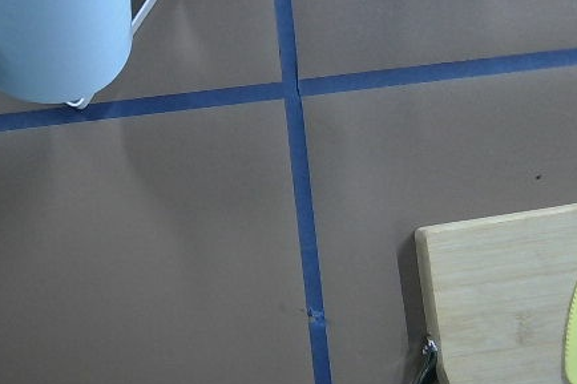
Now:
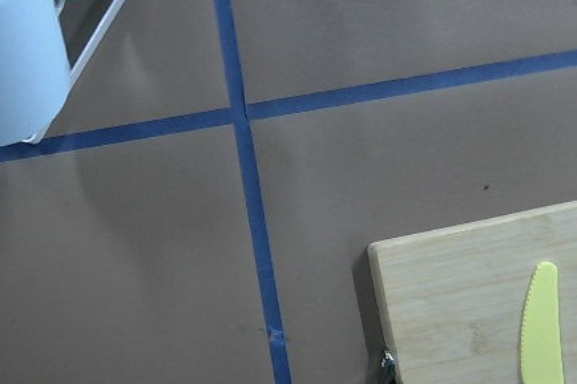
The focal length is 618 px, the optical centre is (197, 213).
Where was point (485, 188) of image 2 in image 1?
[537, 177]
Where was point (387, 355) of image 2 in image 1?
[429, 342]
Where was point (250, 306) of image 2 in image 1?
[291, 285]
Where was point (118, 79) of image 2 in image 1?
[169, 46]
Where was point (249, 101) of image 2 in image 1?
[302, 76]
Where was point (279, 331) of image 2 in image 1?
[320, 312]
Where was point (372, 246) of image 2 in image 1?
[421, 230]
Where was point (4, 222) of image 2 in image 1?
[45, 187]
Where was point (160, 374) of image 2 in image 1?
[196, 349]
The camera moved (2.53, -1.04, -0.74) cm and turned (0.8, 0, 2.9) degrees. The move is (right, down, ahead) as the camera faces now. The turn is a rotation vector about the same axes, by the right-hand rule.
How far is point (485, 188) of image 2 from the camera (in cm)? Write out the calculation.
In image 1: (537, 177)
Lens distortion: small
Corrected for the turn = (537, 177) rotated by (-0.8, 0, -2.9) degrees = (535, 169)
Disparity in x = 535 - 485 = 50 px
Pixels from centre = 535 - 197 = 338 px
Depth = (focal length · move right - pixels from centre · move ahead) / disparity = (618 · 2.53 - 338 · (-0.74)) / 50 = (1563.54 - (-250.12)) / 50 = 1813.66 / 50 = 36.3 cm
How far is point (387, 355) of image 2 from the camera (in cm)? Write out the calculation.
In image 1: (429, 342)
Lens distortion: small
Corrected for the turn = (429, 342) rotated by (-0.8, 0, -2.9) degrees = (436, 339)
Disparity in x = 436 - 387 = 49 px
Pixels from centre = 436 - 197 = 239 px
Depth = (focal length · move right - pixels from centre · move ahead) / disparity = (618 · 2.53 - 239 · (-0.74)) / 49 = (1563.54 - (-176.86)) / 49 = 1740.4 / 49 = 35.5 cm
